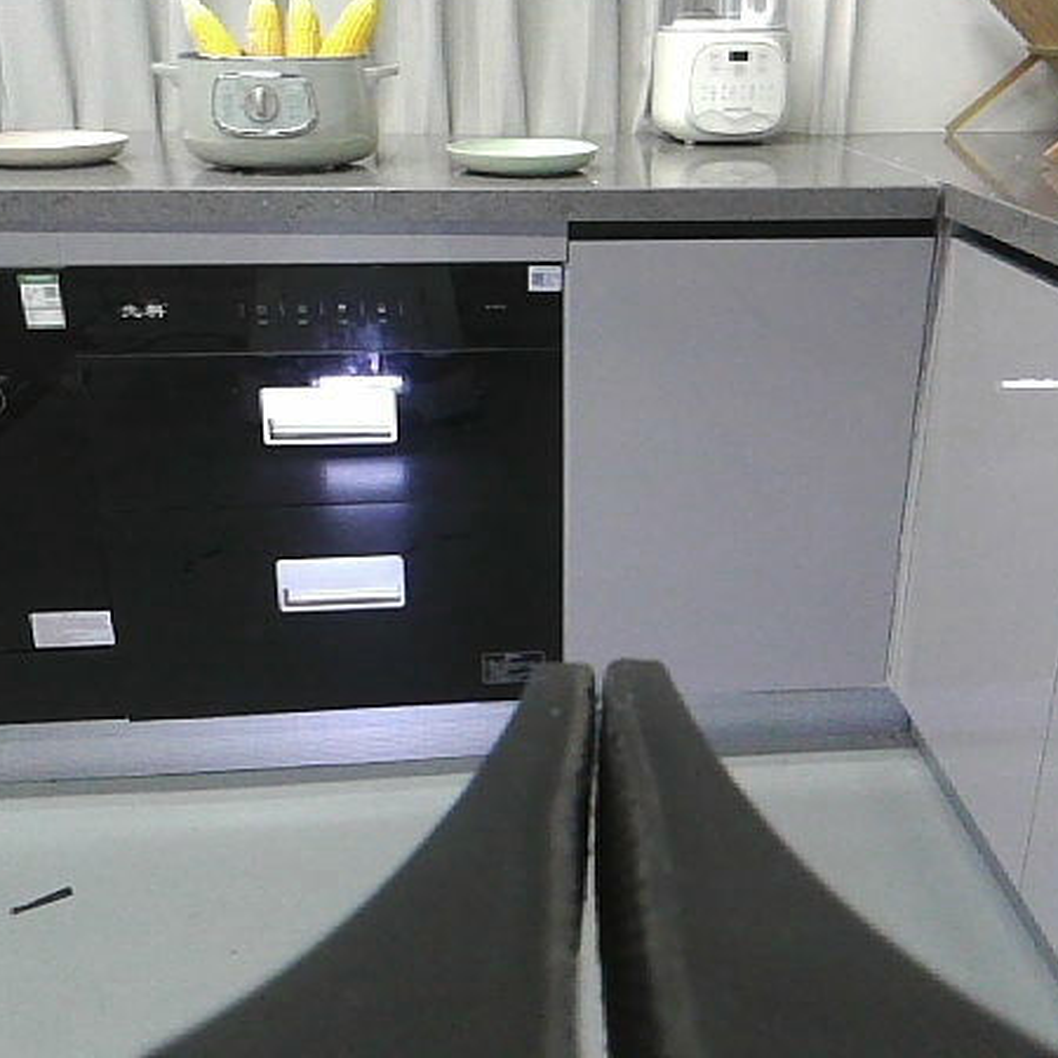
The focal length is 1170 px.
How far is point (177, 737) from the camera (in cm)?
163.5
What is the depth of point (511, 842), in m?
0.084
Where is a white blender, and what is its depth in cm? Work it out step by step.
Location: (725, 41)
Endpoints: (657, 36), (788, 36)
Apparent size = 788 - 657 = 131 px
Actual size: about 20.1 cm
Depth = focal length * actual size / apparent size = 1170 * 20.1 / 131 = 179.5 cm
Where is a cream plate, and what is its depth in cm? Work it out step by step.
Location: (485, 153)
Endpoints: (452, 157), (593, 157)
Apparent size = 593 - 452 = 141 px
Actual size: about 18.0 cm
Depth = focal length * actual size / apparent size = 1170 * 18.0 / 141 = 149.4 cm
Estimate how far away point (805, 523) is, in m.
1.569
